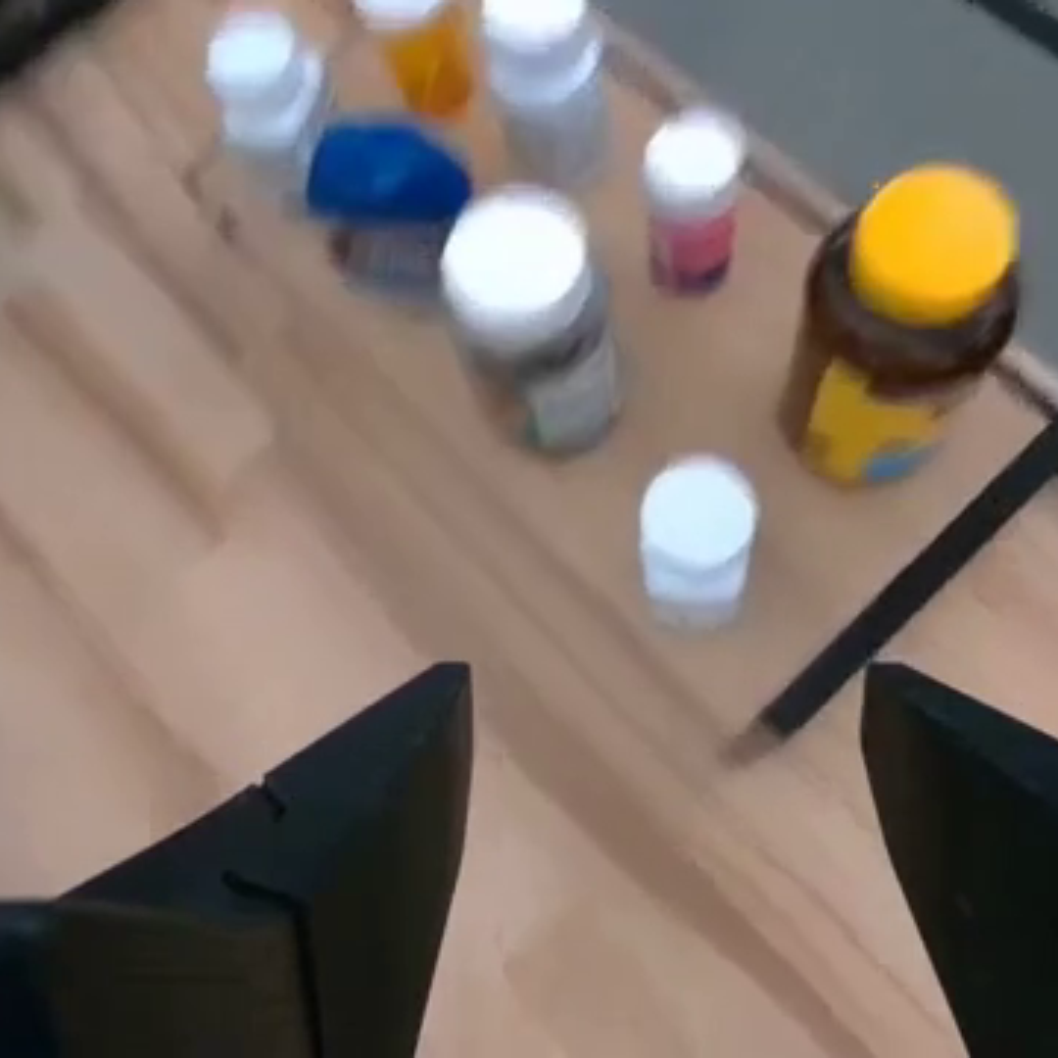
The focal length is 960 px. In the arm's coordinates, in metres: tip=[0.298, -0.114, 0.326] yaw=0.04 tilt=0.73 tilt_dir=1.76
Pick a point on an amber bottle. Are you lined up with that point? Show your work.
Amber bottle: at (903, 333)
Spot straight below the gripper: (709, 841)
Gap right in the picture ≈ 0.070 m
Gap up in the picture ≈ 0.149 m
Picture right, in the arm's axes = (cos(yaw), sin(yaw)) = (cos(0.04), sin(0.04)) = (0.999, 0.040)
Picture up, in the arm's axes = (-sin(yaw), cos(yaw)) = (-0.040, 0.999)
Move = gap right · picture right + gap up · picture up = 0.070 · (0.999, 0.040) + 0.149 · (-0.040, 0.999) = (0.064, 0.152) m
Target = tip + move = (0.298, -0.114) + (0.064, 0.152) = (0.362, 0.038) m
Distance to move = √(0.064² + 0.152²) = 0.165 m
Lined up (within 0.02 m)? 0.165 ≥ 0.02, so no
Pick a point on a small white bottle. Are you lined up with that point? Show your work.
Small white bottle: at (700, 542)
Spot straight below the gripper: (709, 841)
Gap right in the picture ≈ 0.002 m
Gap up in the picture ≈ 0.090 m
Picture right, in the arm's axes = (cos(yaw), sin(yaw)) = (cos(0.04), sin(0.04)) = (0.999, 0.040)
Picture up, in the arm's axes = (-sin(yaw), cos(yaw)) = (-0.040, 0.999)
Move = gap right · picture right + gap up · picture up = 0.002 · (0.999, 0.040) + 0.090 · (-0.040, 0.999) = (-0.002, 0.090) m
Target = tip + move = (0.298, -0.114) + (-0.002, 0.090) = (0.296, -0.024) m
Distance to move = √((-0.002)² + 0.090²) = 0.090 m
Lined up (within 0.02 m)? 0.090 ≥ 0.02, so no
